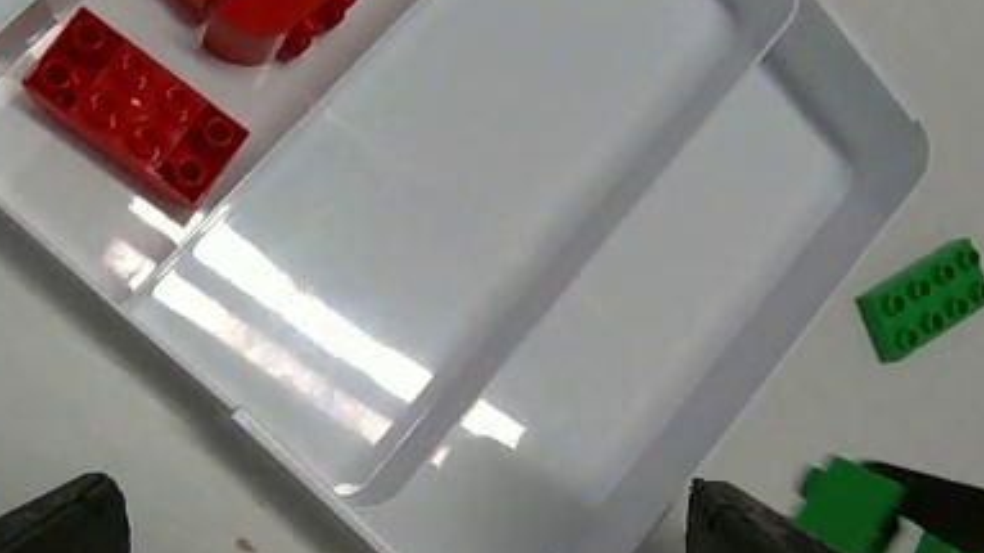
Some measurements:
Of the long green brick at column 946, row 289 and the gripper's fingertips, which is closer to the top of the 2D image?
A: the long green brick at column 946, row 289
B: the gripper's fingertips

A

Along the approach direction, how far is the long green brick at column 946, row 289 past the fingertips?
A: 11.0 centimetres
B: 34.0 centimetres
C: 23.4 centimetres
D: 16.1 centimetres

C

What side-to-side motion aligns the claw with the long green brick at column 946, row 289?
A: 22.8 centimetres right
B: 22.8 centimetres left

A

